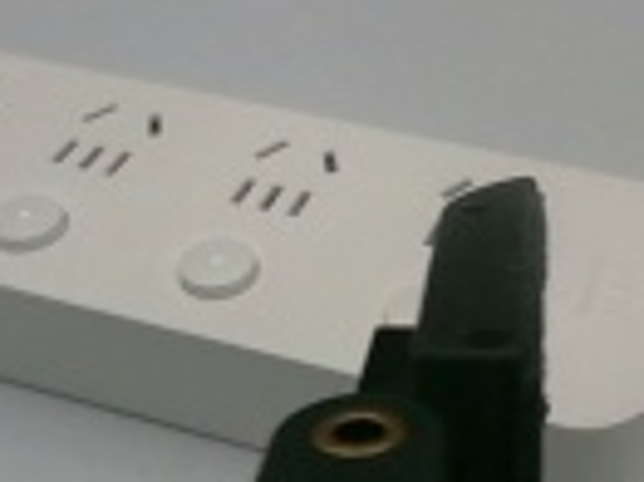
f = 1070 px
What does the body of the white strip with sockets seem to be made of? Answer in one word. Plastic
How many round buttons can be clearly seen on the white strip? Two round buttons can be clearly seen.
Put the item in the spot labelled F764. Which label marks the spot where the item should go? F764
Depth estimate for the spot at x=351, y=336, please. (in inches) Answer in a sentence. From the lens, the spot at x=351, y=336 is about 7.7 in away.
From this vantage point, how far off is the spot at x=548, y=454 in inches? Answer in a sentence. The spot at x=548, y=454 is at a depth of 7.1 in.
Work out how far the spot at x=61, y=425 is from the camera's viewpoint. (in inches) Answer in a sentence. The camera is separated from the spot at x=61, y=425 by 9.0 in.
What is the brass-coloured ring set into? The brass-coloured ring is set into the black gripper part at the bottom of the photo.
Which is further off, the spot at x=46, y=105 or the power strip seen at x=179, y=258? Answer in a sentence. Of the pair the spot at x=46, y=105 and the power strip seen at x=179, y=258, the one farther out is the spot at x=46, y=105.
